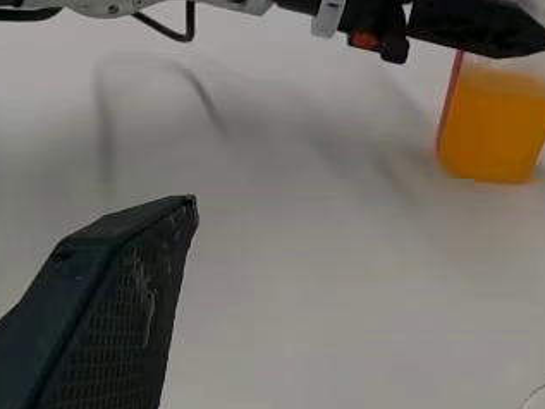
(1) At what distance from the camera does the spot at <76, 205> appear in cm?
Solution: 32.6
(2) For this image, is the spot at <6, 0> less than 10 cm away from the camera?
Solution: no
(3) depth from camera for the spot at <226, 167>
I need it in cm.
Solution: 35.8
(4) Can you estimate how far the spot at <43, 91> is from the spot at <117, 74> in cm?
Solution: 4.6
